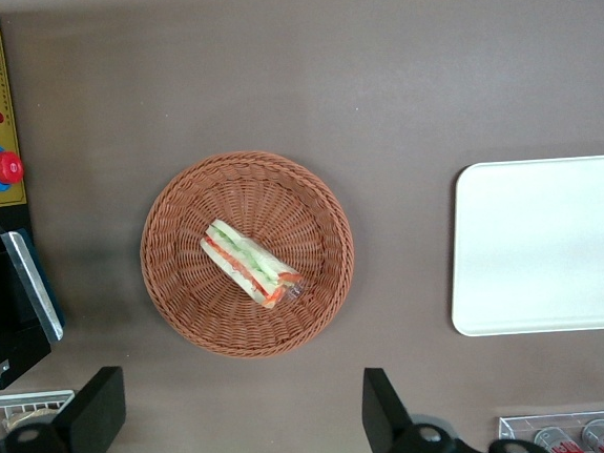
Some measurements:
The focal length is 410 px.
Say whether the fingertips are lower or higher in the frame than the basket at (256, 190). Lower
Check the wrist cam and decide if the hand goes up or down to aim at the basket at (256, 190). Up
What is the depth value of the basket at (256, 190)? Around 579 millimetres
